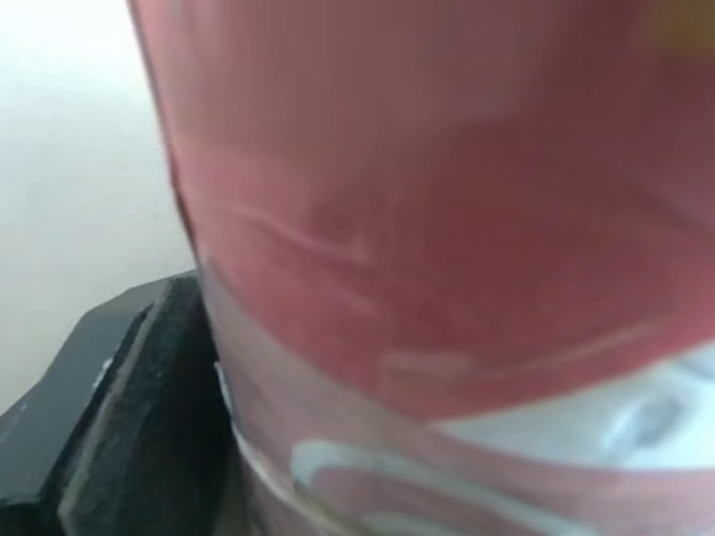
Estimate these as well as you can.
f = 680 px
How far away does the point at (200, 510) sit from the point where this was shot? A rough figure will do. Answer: about 8 cm
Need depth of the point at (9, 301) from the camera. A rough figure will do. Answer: about 10 cm
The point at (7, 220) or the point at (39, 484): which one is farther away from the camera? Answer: the point at (7, 220)
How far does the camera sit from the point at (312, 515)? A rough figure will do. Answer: about 7 cm
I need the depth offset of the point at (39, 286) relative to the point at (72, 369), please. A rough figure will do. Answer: about 3 cm
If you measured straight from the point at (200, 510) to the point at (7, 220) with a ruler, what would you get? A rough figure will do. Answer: about 6 cm
